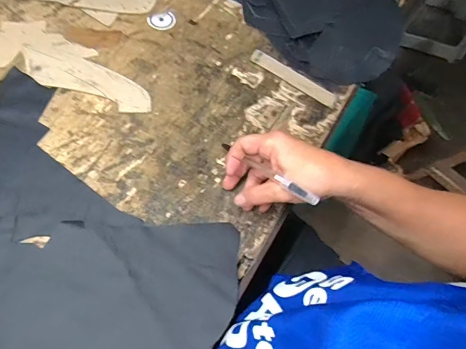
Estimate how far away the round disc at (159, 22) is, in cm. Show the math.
Edges: (147, 24), (176, 18)
True size ≈ 4.3 cm
Size in pixels = √((176 − 147)² + (24 − 18)²) = 30 px
Focal length ≈ 360 px
Distance from the camera = focal length × true size / size in pixels = 360 × 4.3 / 30 = 51.6 cm
